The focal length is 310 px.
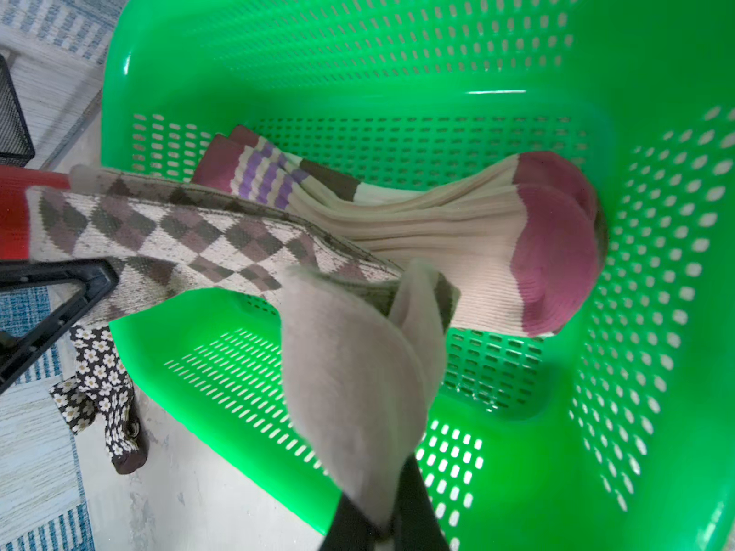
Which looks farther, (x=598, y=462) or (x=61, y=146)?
(x=61, y=146)

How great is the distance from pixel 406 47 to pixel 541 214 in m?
0.118

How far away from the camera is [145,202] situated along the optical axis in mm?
163

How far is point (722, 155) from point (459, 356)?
0.524 feet

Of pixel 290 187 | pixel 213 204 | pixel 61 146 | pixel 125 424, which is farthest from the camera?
pixel 61 146

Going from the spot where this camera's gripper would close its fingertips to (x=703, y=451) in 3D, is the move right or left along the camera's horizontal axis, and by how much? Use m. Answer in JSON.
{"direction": "right", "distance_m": 0.090}

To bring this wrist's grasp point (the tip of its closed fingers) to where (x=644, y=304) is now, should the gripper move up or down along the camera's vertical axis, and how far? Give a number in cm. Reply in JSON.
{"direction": "up", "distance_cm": 3.9}

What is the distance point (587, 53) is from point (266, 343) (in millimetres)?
293

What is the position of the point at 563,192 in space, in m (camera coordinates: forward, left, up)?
(0.143, -0.094, 0.037)

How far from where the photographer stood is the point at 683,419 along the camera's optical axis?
3.53 inches

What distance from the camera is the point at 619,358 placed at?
0.128 m

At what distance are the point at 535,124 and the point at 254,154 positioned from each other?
20.5 cm

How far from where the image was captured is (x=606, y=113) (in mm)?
157

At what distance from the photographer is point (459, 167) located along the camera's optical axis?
7.94 inches

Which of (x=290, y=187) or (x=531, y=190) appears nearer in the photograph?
(x=531, y=190)

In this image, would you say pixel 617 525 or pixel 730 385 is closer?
pixel 730 385

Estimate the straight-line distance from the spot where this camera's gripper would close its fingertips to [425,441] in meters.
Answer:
0.116

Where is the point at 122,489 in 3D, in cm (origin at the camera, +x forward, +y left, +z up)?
(54.5, 41.0, -33.6)

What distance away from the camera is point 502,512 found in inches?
5.96

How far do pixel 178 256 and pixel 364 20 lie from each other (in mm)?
159

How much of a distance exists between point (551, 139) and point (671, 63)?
2.55 inches

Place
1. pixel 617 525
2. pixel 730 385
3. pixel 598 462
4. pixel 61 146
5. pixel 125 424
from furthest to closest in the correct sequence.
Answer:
1. pixel 61 146
2. pixel 125 424
3. pixel 598 462
4. pixel 617 525
5. pixel 730 385

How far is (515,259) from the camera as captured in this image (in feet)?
0.500

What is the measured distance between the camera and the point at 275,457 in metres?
0.187

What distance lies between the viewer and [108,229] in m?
0.167

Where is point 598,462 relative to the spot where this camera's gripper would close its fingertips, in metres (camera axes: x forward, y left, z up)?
(0.035, -0.095, -0.026)

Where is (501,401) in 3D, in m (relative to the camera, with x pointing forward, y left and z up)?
(0.202, -0.090, -0.078)
